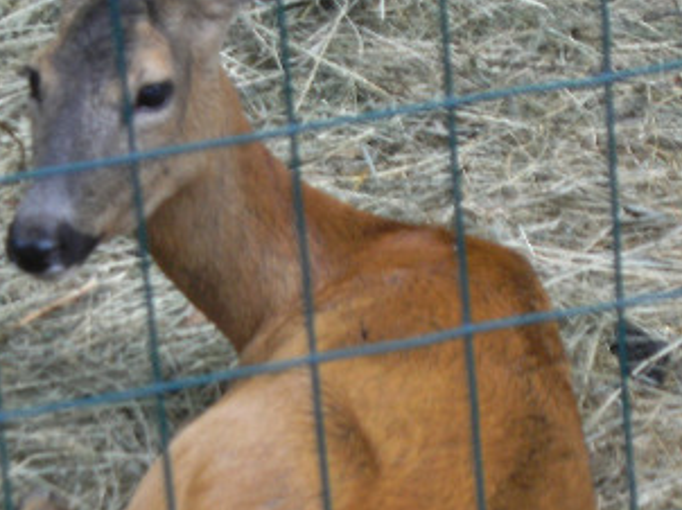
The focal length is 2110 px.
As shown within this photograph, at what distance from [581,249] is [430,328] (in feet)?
4.72

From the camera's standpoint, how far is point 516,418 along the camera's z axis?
12.1ft

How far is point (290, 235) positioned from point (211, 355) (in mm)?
559

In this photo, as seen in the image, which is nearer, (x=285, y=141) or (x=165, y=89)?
(x=165, y=89)

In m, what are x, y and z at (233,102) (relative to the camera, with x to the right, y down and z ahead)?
(-0.23, -0.33, 4.52)

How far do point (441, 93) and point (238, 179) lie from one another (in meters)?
1.76

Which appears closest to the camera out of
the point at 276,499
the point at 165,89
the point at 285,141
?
the point at 276,499

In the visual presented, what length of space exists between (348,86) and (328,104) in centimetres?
9

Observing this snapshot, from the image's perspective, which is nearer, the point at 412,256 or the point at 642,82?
the point at 412,256

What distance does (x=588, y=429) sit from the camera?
4531 mm

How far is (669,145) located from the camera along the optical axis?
5870 millimetres

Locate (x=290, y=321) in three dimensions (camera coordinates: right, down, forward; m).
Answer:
(-0.10, 0.14, 4.30)

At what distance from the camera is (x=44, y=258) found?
4043 millimetres

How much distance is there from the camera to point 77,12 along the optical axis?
4225 mm

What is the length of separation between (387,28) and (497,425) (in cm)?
292

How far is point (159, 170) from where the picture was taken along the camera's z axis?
4.26 meters

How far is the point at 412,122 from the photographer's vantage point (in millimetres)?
5924

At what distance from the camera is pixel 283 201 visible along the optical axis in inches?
175

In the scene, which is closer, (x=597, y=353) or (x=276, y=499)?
(x=276, y=499)

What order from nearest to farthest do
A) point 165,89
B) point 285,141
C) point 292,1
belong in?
point 165,89, point 285,141, point 292,1

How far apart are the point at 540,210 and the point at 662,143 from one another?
564 mm

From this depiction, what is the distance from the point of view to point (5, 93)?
592 cm

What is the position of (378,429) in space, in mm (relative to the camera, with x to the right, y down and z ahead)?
(63, 297, 3582)
